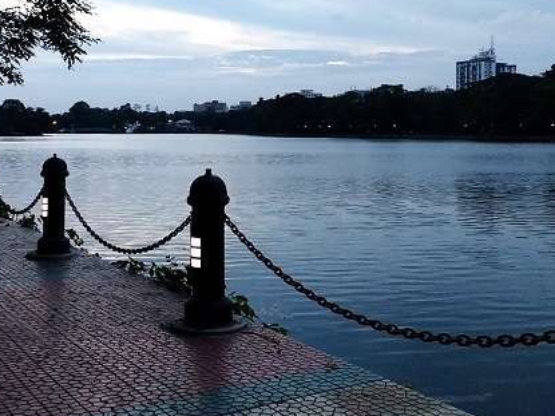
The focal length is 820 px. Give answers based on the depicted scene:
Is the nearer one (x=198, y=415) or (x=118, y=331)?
(x=198, y=415)

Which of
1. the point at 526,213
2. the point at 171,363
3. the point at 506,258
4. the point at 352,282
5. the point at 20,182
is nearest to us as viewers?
the point at 171,363

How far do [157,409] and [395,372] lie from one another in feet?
13.6

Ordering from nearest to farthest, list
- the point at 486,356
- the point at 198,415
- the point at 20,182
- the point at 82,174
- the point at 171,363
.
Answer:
the point at 198,415, the point at 171,363, the point at 486,356, the point at 20,182, the point at 82,174

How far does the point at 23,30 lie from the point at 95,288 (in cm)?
357

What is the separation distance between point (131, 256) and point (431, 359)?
847 cm

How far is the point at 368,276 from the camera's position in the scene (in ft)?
50.4

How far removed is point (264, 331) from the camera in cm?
795

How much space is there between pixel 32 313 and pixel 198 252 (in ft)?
6.58

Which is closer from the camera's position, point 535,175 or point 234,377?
point 234,377

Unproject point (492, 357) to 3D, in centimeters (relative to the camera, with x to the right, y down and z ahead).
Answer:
(258, 179, 990)

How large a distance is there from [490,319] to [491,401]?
378cm

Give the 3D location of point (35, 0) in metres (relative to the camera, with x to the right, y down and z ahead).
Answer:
(-3.05, -2.61, 10.28)

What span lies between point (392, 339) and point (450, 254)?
306 inches

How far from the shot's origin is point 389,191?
36.8 meters

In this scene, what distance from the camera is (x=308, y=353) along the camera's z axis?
23.4 ft

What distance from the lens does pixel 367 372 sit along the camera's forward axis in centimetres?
658

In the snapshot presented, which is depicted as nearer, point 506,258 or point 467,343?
point 467,343

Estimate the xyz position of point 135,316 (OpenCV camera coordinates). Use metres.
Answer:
(-1.47, 1.13, 8.51)

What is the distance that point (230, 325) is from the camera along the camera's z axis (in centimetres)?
797

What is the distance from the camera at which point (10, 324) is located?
8112 millimetres

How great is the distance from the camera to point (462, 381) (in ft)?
29.2

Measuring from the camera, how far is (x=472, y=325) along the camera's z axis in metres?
11.5
